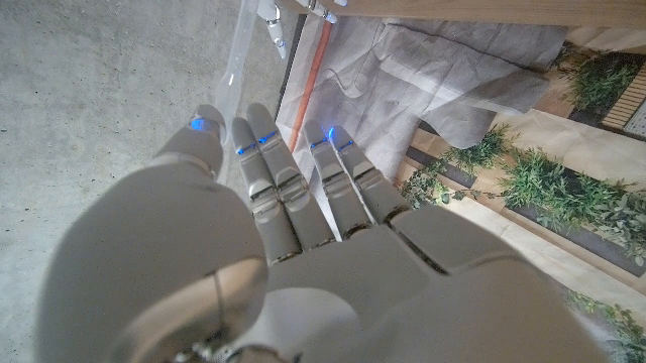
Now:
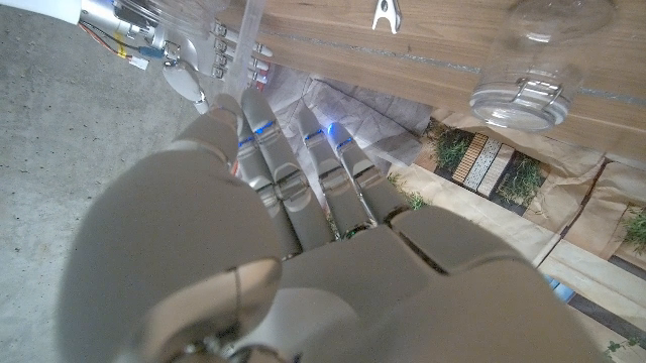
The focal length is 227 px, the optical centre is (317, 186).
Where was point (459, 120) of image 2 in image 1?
[618, 39]
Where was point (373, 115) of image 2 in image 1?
[469, 55]
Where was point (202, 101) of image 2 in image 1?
[277, 22]
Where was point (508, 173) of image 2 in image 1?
out of view
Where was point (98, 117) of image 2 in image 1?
[173, 82]
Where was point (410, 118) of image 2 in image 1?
[527, 50]
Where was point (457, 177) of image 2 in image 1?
[612, 122]
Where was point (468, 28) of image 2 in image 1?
out of view
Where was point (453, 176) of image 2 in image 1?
[604, 121]
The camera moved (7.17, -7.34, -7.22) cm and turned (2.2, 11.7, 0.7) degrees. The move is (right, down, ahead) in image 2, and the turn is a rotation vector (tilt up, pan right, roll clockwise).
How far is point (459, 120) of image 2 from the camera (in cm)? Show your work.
Match in image 1: (618, 39)
Lens distortion: small, but non-square pixels can throw off triangulation
Estimated depth ≈ 58.1 cm
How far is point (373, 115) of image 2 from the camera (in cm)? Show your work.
Match in image 1: (469, 55)
Lens distortion: small, but non-square pixels can throw off triangulation
Estimated depth ≈ 69.4 cm
